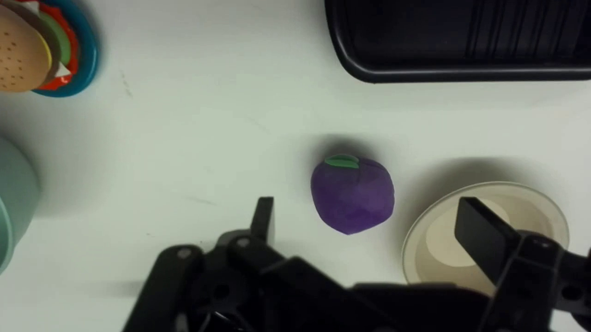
measured depth of the toy at pixel <352, 186>	28.5 centimeters.
the toy at pixel <352, 186> grasp width	7.0 centimeters.
